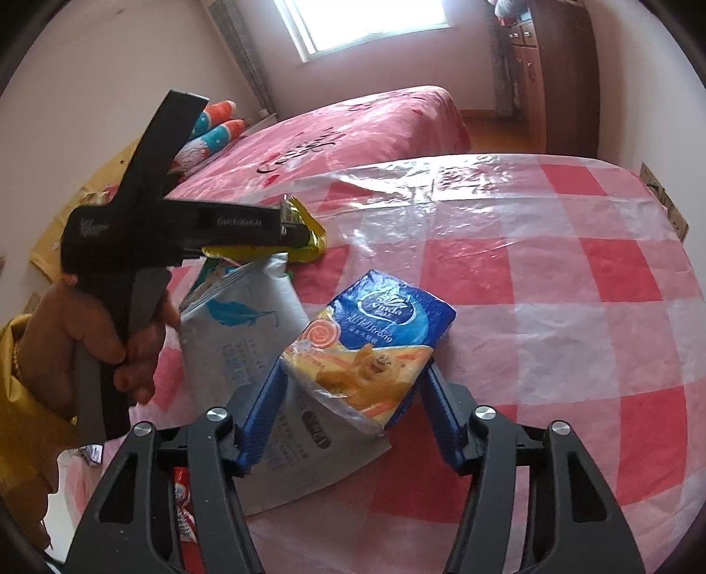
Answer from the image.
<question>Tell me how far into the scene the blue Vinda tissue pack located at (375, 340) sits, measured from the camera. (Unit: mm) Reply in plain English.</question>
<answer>Roughly 111mm from the viewpoint.</answer>
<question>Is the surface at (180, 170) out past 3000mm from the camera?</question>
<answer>no</answer>
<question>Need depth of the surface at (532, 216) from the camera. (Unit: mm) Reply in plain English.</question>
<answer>164mm or so.</answer>
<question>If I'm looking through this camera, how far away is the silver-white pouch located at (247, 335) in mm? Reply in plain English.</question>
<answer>It's roughly 131mm from the lens.</answer>
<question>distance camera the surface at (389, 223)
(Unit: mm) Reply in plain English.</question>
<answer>211mm.</answer>
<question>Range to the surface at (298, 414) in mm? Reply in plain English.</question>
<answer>It's 111mm away.</answer>
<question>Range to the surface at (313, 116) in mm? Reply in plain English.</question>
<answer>The surface at (313, 116) sits about 1260mm away.</answer>
